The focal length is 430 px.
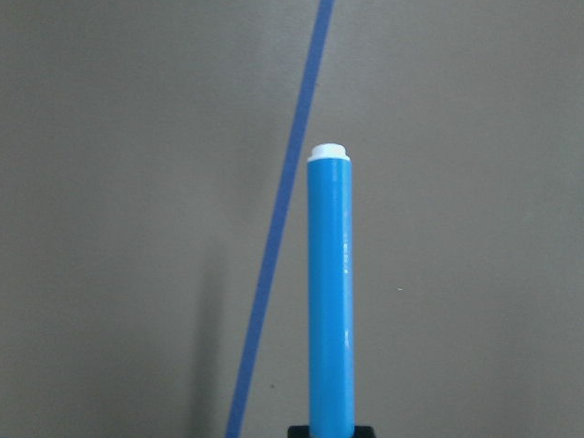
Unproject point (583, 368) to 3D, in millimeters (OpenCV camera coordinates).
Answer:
(243, 125, 355)

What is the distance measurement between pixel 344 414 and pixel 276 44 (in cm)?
24.1

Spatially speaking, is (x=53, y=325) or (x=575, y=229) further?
(x=575, y=229)

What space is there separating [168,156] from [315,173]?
16.8 centimetres

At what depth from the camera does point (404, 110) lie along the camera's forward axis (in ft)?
1.03

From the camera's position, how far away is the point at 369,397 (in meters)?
0.32

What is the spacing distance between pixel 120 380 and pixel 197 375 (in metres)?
0.05

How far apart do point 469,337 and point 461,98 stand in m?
0.18

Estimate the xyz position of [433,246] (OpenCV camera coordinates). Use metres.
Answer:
(0.107, 0.021, 0.324)

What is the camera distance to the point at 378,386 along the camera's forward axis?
32.1 centimetres

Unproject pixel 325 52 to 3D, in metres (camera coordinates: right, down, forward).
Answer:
(0.024, -0.117, 0.300)

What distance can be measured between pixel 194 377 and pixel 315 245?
0.20 metres

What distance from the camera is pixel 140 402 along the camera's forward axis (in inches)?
11.35

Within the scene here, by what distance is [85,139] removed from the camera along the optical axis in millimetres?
273

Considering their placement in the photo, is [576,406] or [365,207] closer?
[365,207]

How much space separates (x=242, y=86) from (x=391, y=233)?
5.90 inches

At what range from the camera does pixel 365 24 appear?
1.000 ft

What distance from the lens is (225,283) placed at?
11.62 inches

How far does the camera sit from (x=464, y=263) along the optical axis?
1.080 feet

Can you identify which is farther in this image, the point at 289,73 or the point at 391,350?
the point at 391,350

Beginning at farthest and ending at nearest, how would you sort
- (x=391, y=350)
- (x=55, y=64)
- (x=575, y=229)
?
(x=575, y=229)
(x=391, y=350)
(x=55, y=64)

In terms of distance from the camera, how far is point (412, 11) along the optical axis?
1.019ft

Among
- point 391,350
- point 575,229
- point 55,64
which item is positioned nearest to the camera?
point 55,64
